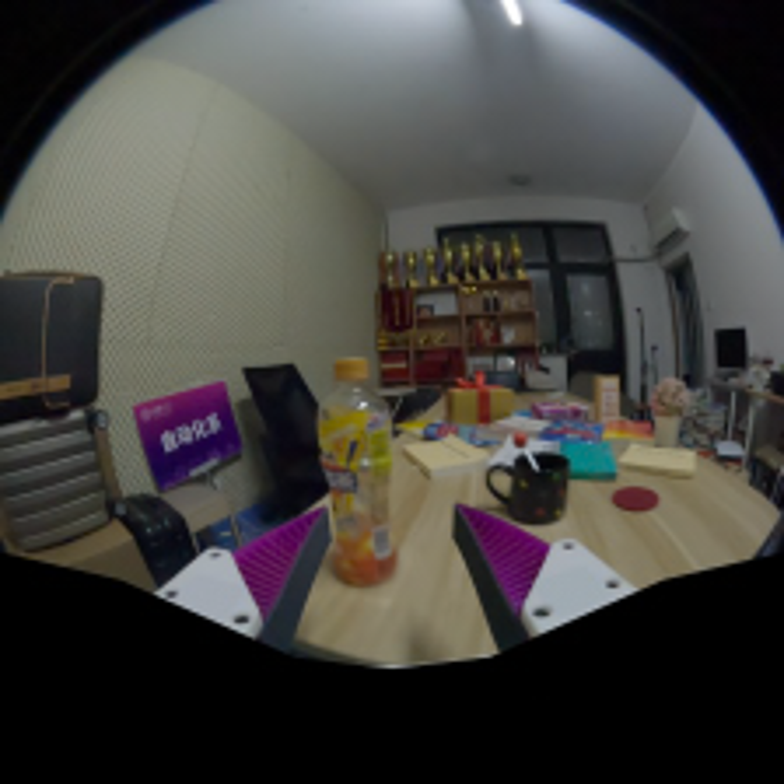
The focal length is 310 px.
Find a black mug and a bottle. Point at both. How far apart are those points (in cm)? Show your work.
Black mug: at (530, 484), depth ≈ 35.9 cm
Bottle: at (358, 474), depth ≈ 25.0 cm
Offset in the image plane ≈ 21.5 cm
Depth offset = 35.9 - 25.0 = 10.9 cm
Straight-line distance = √(offset in the image plane² + depth offset²) = √(21.5² + 10.9²) = 24.1 cm
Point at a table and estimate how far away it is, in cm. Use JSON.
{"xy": [421, 603], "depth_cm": 23.1}
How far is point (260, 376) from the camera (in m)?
1.510
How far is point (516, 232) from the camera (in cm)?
318.4
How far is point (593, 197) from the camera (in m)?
2.702
